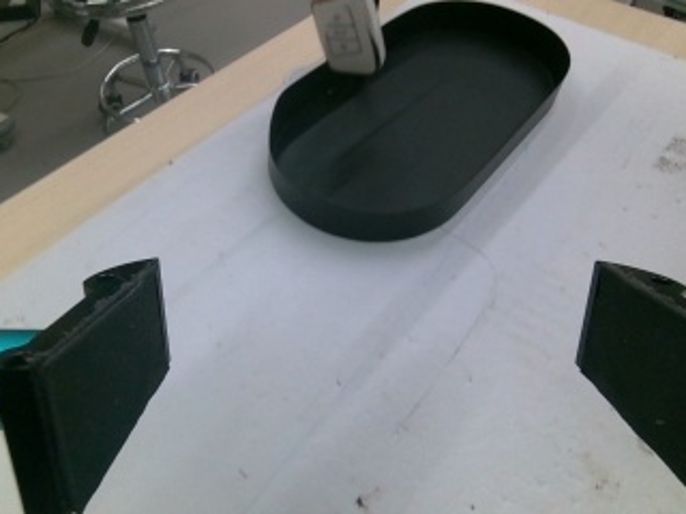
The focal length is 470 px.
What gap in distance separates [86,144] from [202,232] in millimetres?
1164

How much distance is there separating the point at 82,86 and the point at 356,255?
146.4cm

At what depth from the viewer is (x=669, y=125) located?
0.387m

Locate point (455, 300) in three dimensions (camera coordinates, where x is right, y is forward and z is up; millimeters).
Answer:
(67, 282, -26)

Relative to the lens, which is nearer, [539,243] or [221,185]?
[539,243]

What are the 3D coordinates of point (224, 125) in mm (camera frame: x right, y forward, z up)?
(-102, 395, 113)

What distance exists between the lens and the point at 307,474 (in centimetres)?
22.2

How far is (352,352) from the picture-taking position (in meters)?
0.260

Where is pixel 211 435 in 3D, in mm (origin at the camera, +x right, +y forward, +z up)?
(-66, 230, -90)

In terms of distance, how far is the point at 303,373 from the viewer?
0.251 metres

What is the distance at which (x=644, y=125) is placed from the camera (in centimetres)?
38.6

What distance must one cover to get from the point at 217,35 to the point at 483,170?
5.144 feet

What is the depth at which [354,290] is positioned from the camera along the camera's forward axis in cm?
28.3

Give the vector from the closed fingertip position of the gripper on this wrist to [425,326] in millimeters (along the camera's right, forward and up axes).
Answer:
(42, 157, -33)

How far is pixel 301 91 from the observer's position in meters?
0.358

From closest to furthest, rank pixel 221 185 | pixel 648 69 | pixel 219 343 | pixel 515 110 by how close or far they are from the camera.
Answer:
pixel 219 343 < pixel 221 185 < pixel 515 110 < pixel 648 69

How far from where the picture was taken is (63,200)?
1.120 feet

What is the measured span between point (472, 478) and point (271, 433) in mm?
100

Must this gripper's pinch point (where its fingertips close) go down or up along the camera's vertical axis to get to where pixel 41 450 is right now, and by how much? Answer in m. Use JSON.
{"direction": "down", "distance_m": 0.018}

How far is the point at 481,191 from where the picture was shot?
1.102 feet

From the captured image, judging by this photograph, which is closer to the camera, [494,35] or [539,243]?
[539,243]

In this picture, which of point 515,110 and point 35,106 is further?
point 35,106

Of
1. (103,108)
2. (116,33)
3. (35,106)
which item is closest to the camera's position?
(103,108)

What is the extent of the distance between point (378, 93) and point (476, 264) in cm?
18.1

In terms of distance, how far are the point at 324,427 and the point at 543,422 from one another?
0.368 ft

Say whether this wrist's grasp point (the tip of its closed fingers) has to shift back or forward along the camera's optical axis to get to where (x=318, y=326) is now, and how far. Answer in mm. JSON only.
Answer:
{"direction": "forward", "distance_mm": 154}

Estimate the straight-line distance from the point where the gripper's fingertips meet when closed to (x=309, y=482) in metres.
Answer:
0.147
